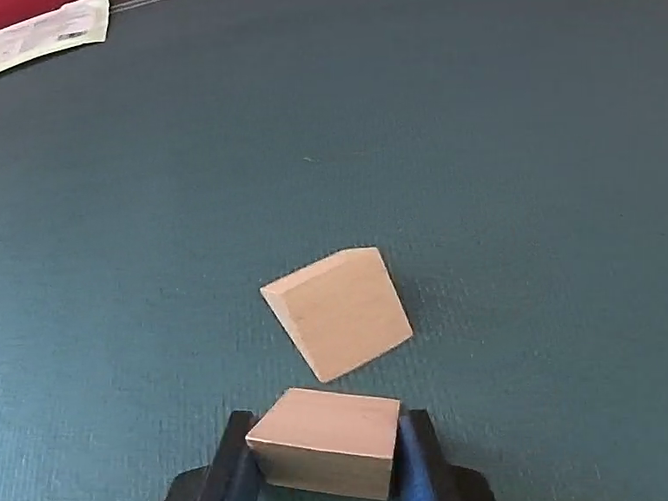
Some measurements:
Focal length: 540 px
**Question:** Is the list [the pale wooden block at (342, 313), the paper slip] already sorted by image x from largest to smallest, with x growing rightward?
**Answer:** yes

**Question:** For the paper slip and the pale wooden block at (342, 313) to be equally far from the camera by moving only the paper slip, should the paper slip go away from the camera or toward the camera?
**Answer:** toward the camera

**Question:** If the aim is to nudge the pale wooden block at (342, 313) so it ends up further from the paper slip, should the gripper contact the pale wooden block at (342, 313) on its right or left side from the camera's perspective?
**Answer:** left

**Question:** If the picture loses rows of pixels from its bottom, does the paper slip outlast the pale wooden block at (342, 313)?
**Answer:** yes

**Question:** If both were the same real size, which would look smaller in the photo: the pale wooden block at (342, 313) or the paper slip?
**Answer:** the paper slip

